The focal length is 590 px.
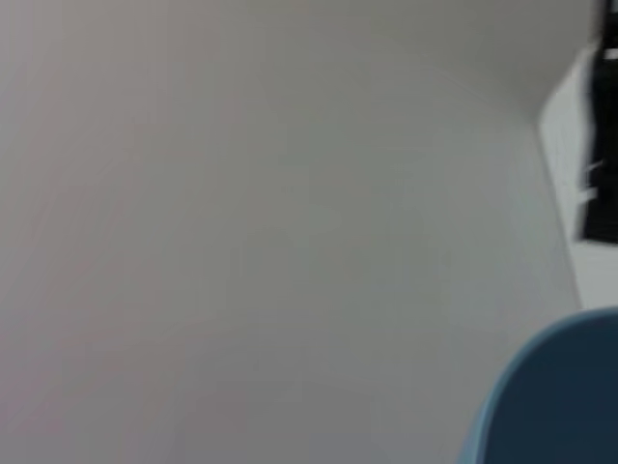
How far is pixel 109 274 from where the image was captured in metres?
0.448

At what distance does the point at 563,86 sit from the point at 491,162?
125 mm

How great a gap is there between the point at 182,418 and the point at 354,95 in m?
0.402

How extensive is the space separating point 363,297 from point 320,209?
0.318 ft

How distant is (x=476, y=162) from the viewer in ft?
2.151

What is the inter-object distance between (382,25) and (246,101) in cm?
26.3

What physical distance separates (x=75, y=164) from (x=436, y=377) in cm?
34.4

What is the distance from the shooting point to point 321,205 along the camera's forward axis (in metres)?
0.552

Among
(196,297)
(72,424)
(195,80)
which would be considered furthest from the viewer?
(195,80)

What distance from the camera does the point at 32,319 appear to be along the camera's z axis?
41.4 cm

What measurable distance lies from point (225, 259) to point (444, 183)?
264mm

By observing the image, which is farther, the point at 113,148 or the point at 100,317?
the point at 113,148

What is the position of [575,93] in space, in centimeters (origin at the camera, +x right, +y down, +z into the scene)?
(29.7, -15.4, 64.8)

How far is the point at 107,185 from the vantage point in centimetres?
49.2

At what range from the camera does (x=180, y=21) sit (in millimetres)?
633

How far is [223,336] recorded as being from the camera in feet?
1.458

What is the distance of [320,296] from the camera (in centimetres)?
49.0

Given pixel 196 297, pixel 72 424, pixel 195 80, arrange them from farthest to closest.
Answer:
pixel 195 80
pixel 196 297
pixel 72 424

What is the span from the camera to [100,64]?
22.21 inches

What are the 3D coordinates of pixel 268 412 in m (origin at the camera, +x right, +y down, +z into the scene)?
(-0.024, 0.126, 0.419)

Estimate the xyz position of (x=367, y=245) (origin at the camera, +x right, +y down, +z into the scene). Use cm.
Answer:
(6.0, 1.0, 53.9)

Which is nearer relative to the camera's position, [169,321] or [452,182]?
[169,321]

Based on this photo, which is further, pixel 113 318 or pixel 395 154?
pixel 395 154
